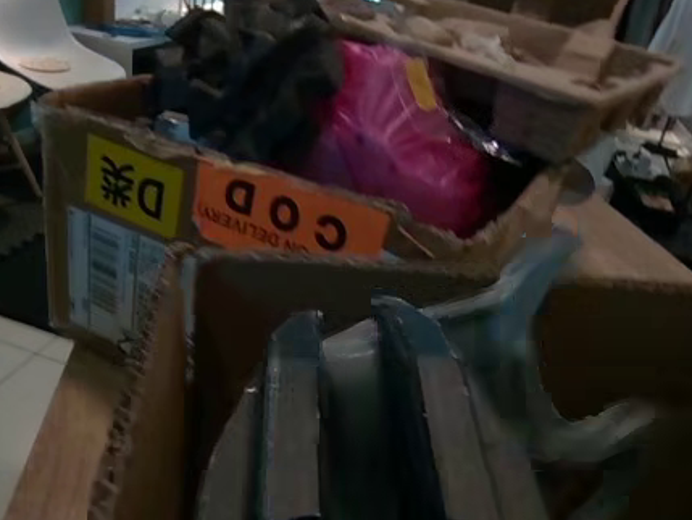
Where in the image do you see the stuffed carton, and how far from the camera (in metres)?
(260, 220), 0.365 metres

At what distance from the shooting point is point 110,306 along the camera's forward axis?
43.3 centimetres

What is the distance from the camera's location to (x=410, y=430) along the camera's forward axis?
75 mm

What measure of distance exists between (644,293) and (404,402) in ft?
0.597

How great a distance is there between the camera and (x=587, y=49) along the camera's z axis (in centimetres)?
63.0

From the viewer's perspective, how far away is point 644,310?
0.783ft

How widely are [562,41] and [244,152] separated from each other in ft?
1.375

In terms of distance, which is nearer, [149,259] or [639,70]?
[149,259]

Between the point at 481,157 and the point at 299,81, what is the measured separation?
0.126 m

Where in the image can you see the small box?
[179, 383]

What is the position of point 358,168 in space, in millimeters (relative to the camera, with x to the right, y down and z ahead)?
(7, -54, 381)

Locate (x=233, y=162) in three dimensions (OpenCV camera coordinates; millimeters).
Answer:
(-65, -56, 367)

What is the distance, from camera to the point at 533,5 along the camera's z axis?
2.391 ft

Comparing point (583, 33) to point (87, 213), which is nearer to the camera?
point (87, 213)

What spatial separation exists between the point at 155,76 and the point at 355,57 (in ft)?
0.507

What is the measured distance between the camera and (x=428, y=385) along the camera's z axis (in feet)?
0.259

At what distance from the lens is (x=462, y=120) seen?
1.365ft

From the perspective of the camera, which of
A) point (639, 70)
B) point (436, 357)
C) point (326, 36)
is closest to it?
point (436, 357)

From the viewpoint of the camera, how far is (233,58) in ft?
1.273
